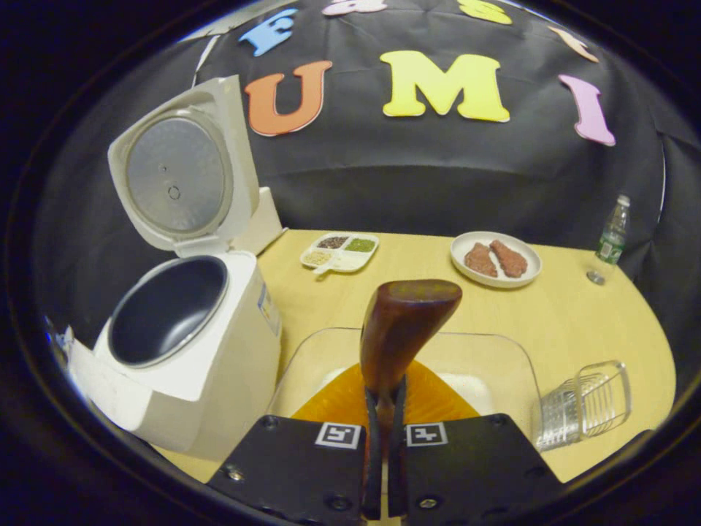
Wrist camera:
Q1. Give a pixel on the desk, and its distance along the optical axis in cm.
A1. column 571, row 314, 26.2 centimetres

Q2. Camera-to-surface at column 496, row 142 range in cm? Number only.
A2. 46.8

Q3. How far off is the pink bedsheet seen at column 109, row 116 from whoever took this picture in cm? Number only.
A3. not in this picture

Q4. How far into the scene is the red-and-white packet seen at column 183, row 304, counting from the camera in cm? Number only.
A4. no red-and-white packet visible

Q5. I want the one farther from the camera, the surface at column 442, row 421 or the surface at column 248, row 232.
A5. surface at column 248, row 232

